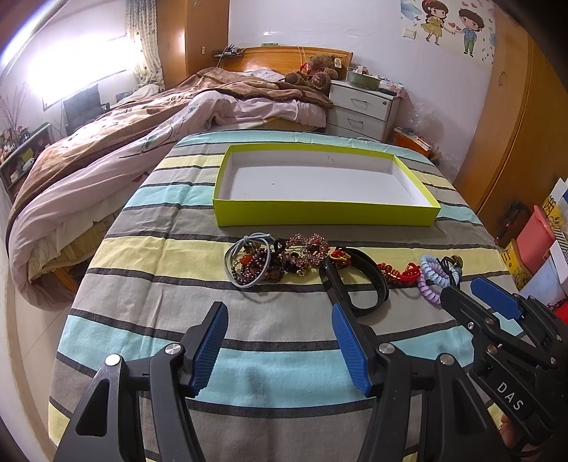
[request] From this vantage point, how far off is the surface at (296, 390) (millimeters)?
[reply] That's 126 millimeters.
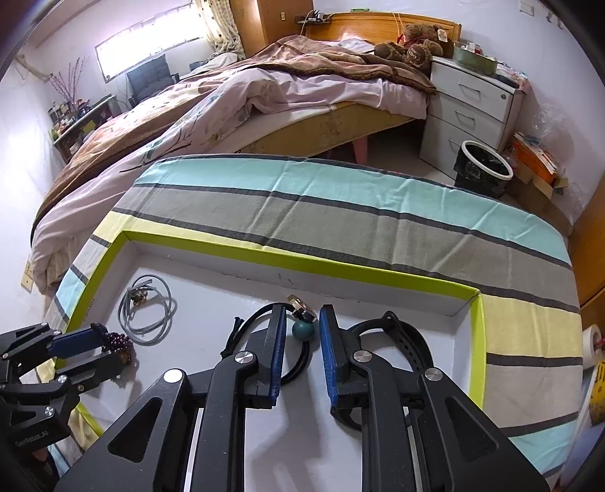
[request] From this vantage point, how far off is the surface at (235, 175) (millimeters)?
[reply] That's 232 millimeters.
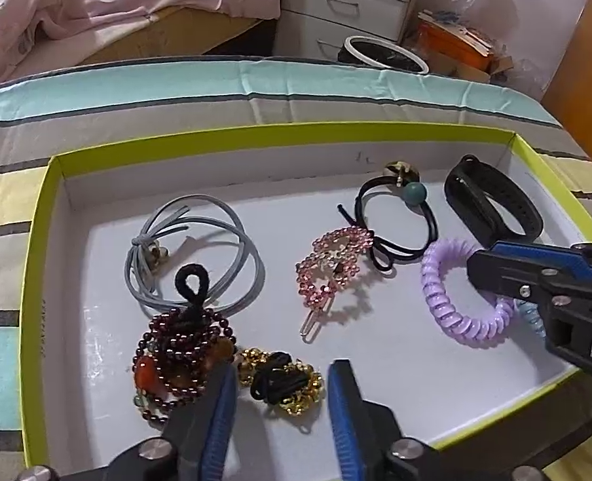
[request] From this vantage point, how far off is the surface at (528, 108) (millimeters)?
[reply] That's 361 millimeters.
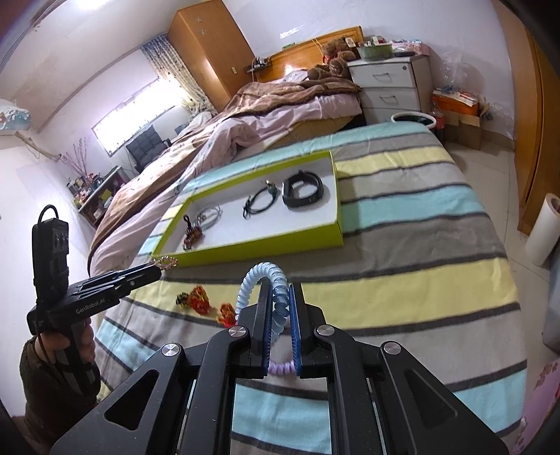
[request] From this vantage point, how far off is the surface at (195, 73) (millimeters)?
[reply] That's 2084 millimeters.
